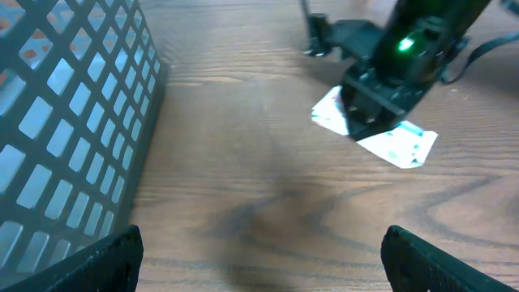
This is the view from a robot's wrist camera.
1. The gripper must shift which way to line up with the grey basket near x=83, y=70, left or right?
left
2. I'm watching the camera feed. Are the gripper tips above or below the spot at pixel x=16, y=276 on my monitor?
above
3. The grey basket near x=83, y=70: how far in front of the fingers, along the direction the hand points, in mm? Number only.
138
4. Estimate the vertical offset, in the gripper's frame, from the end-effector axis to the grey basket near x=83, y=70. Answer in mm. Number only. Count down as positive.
-36
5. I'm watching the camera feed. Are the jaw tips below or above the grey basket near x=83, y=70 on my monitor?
below
